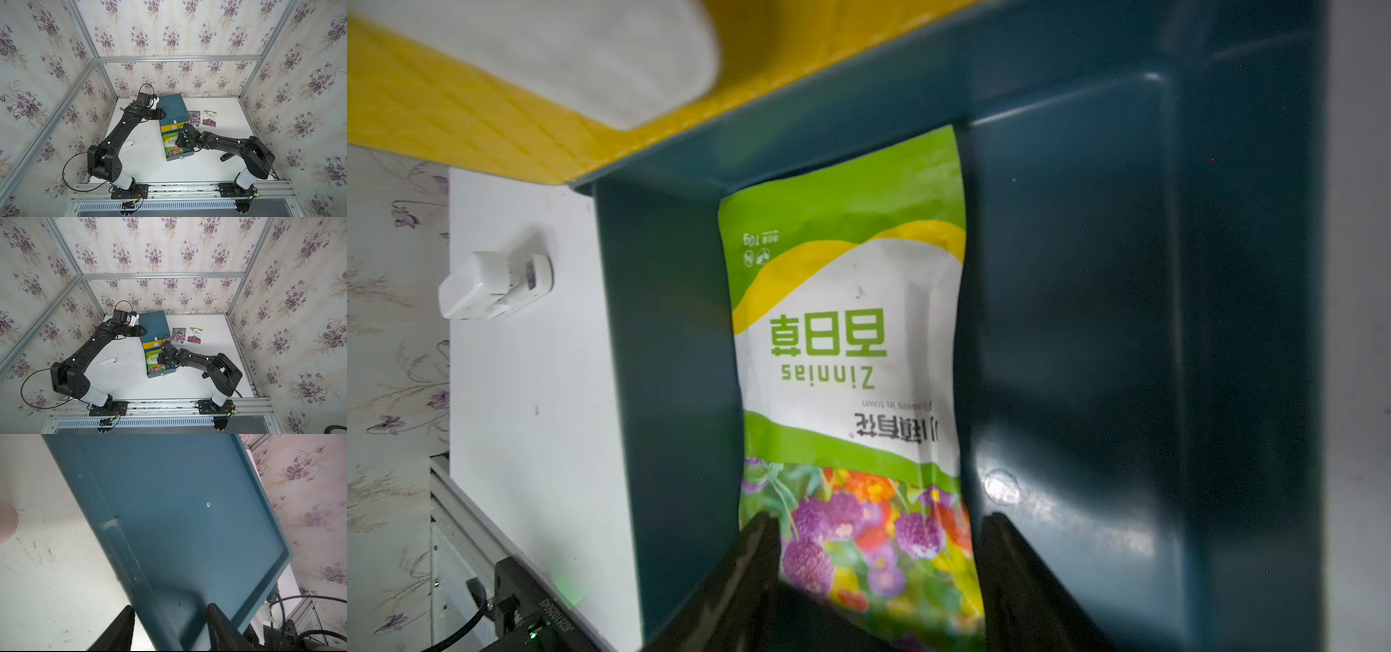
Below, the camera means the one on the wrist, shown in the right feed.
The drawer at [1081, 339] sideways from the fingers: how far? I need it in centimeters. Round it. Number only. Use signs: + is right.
+7
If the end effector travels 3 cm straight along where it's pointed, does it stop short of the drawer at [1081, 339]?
Yep
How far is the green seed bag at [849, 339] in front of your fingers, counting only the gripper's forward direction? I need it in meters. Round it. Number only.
0.06
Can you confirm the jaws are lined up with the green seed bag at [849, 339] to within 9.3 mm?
Nope
